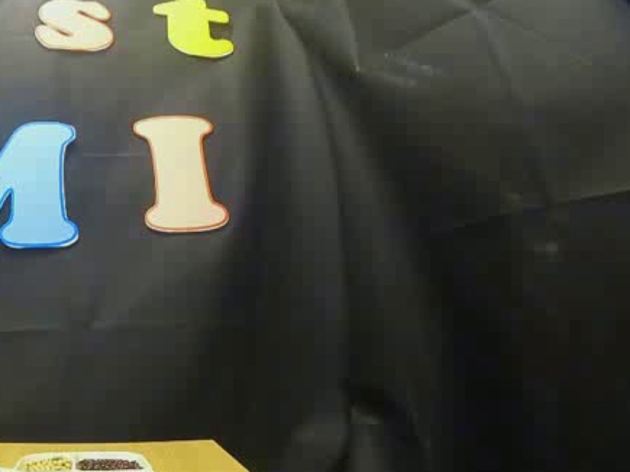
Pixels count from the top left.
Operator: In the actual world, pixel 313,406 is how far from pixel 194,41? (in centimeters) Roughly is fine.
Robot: Roughly 94 centimetres.
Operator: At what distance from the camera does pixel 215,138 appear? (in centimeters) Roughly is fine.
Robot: Roughly 95 centimetres.
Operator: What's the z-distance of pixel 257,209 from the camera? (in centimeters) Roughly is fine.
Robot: Roughly 94 centimetres.
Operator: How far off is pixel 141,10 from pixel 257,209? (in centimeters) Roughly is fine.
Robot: Roughly 64 centimetres.
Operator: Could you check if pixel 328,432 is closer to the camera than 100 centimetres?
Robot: Yes.
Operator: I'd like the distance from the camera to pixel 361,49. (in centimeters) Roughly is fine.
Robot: Roughly 91 centimetres.
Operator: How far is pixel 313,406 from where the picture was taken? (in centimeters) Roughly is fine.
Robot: Roughly 86 centimetres.
